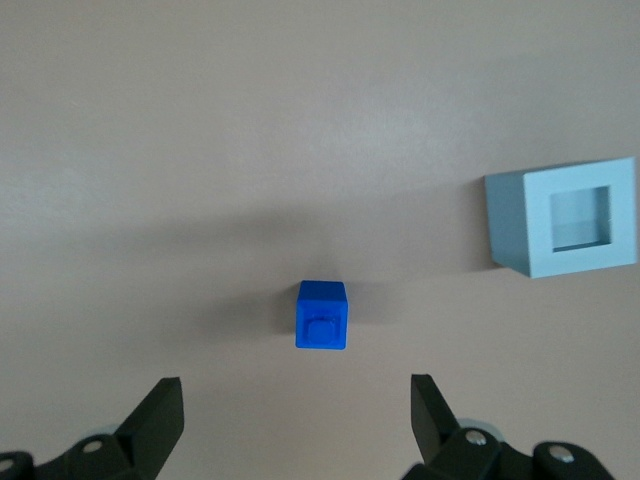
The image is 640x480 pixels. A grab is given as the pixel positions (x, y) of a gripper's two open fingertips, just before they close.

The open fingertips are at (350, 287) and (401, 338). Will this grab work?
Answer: No

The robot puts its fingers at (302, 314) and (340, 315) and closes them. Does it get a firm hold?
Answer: No

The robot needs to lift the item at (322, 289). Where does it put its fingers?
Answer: [[286, 313], [356, 316]]

